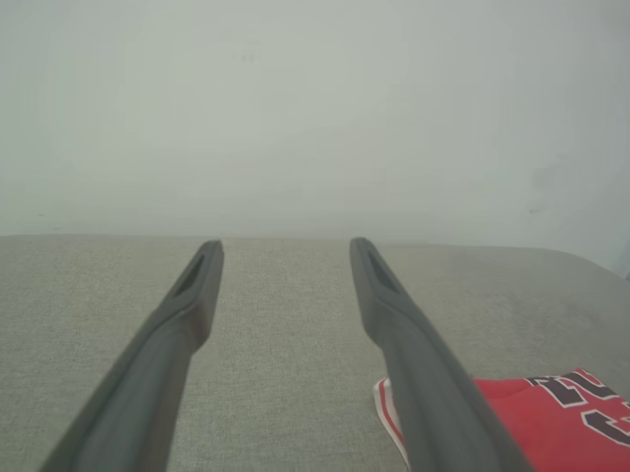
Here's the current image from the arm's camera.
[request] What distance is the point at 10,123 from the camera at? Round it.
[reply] 51 centimeters
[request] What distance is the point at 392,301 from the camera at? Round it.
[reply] 8 centimeters
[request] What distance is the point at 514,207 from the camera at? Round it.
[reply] 83 centimeters
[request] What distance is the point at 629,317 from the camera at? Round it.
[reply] 43 centimeters
